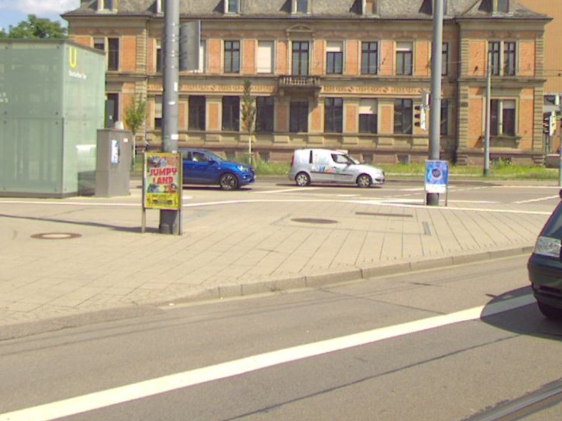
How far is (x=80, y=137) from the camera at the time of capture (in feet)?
68.6

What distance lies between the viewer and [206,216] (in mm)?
14853

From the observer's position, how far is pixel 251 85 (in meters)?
56.8

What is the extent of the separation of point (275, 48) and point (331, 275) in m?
49.0

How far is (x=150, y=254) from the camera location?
33.1ft

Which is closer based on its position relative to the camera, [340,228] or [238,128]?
[340,228]

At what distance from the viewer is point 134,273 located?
8.64 m

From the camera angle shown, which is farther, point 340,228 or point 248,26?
point 248,26

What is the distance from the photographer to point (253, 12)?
56.2 metres

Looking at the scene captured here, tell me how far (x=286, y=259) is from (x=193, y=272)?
1597 millimetres

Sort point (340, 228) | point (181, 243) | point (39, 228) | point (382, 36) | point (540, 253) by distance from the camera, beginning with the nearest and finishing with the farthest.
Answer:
point (540, 253)
point (181, 243)
point (39, 228)
point (340, 228)
point (382, 36)

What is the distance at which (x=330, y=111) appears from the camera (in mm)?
57171

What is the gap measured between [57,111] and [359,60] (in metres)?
39.5

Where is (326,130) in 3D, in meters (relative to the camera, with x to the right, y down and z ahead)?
(3.36, -5.89, 57.25)

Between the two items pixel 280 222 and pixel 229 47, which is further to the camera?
pixel 229 47

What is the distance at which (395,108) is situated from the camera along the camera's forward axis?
206 feet

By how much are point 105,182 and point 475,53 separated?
135ft

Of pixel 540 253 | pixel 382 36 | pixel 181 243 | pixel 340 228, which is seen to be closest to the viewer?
pixel 540 253

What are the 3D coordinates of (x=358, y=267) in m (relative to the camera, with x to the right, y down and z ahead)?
(0.96, 0.67, 9.63)

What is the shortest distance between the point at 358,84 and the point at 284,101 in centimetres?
569

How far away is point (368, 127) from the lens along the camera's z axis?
57114 millimetres

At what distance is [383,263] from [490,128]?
161ft

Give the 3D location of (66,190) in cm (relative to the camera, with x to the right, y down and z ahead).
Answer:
(-580, -52, 2019)
